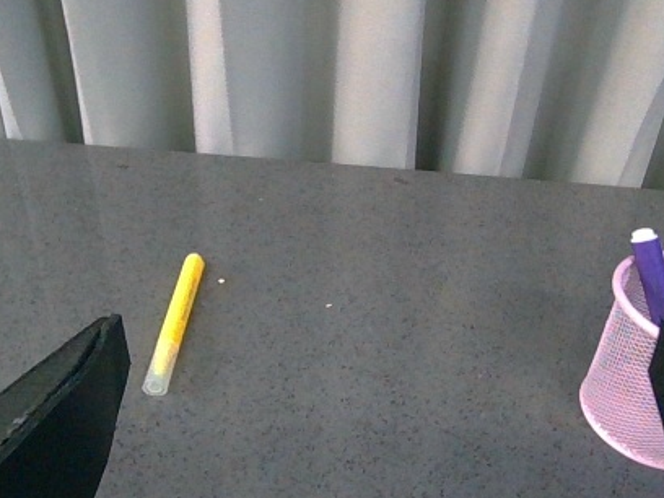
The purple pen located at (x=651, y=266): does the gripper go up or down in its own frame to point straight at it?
down
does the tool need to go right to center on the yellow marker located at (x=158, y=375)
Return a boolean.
false
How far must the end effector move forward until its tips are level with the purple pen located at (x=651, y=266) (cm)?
about 22.7 centimetres
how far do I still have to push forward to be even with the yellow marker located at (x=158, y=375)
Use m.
about 0.226 metres
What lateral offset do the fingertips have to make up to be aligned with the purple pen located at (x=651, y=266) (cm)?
18.0 centimetres right
